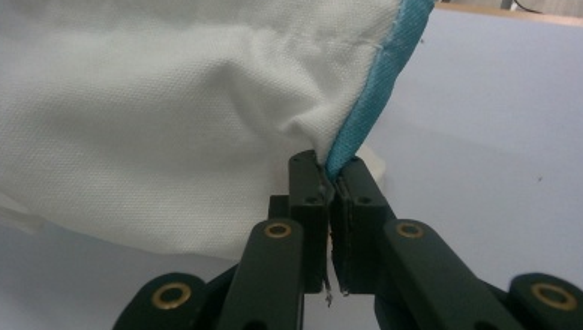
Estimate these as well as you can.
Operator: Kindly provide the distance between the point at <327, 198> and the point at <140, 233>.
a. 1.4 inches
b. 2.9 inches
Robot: b. 2.9 inches
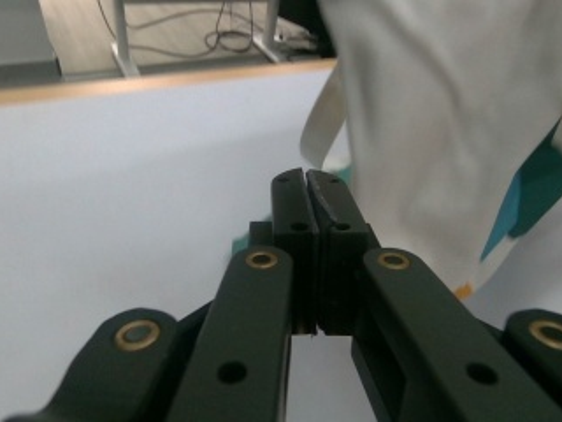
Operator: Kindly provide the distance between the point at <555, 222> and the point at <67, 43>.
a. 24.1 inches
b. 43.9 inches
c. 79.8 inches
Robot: c. 79.8 inches
